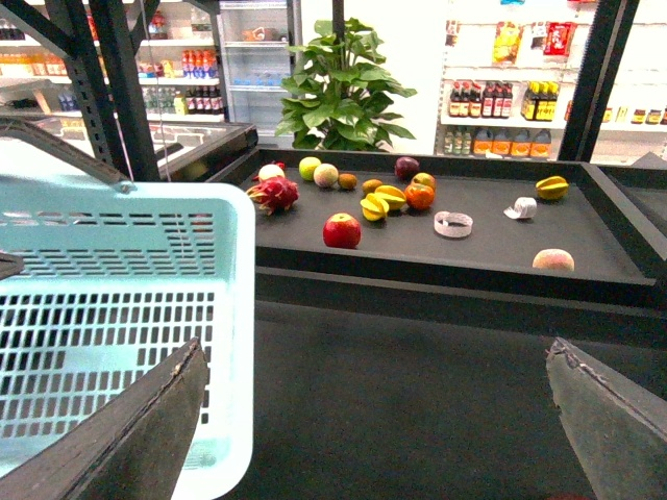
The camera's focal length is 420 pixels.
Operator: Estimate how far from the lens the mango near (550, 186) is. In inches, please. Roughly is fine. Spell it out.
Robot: Fifty inches.
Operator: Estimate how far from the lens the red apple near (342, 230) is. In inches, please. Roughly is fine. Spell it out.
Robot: Forty inches.
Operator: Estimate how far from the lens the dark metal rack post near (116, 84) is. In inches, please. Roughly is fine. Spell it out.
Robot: Twenty-nine inches.
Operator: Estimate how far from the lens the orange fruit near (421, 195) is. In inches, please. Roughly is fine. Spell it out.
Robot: Forty-seven inches.
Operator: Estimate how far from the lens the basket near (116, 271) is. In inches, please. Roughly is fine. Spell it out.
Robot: Twenty inches.
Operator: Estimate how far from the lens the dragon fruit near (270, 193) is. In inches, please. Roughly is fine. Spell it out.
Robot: Forty-seven inches.
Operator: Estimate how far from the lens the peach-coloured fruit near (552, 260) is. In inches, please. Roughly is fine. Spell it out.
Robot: Thirty-four inches.
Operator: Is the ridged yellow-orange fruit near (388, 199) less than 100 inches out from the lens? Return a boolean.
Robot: True
